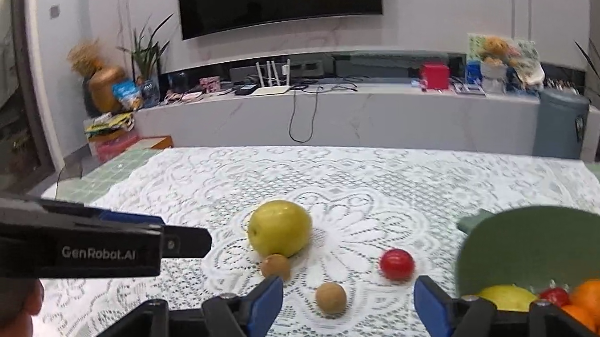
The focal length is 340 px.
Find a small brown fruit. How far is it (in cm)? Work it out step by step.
Position in the image: (331, 297)
Opposite edges: (315, 298), (346, 298)
Size in pixels = 346 - 315 = 31 px
Actual size ≈ 2.5 cm
Distance = focal length × actual size / size in pixels = 340 × 2.5 / 31 = 27.4 cm
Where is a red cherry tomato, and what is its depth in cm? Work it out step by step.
Position in the image: (395, 263)
Opposite edges: (379, 264), (414, 264)
Size in pixels = 414 - 379 = 35 px
Actual size ≈ 3.2 cm
Distance = focal length × actual size / size in pixels = 340 × 3.2 / 35 = 31.1 cm
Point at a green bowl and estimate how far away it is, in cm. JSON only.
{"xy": [531, 247], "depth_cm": 25.9}
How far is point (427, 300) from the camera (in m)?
0.116
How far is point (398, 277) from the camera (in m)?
0.296
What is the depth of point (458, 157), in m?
0.552
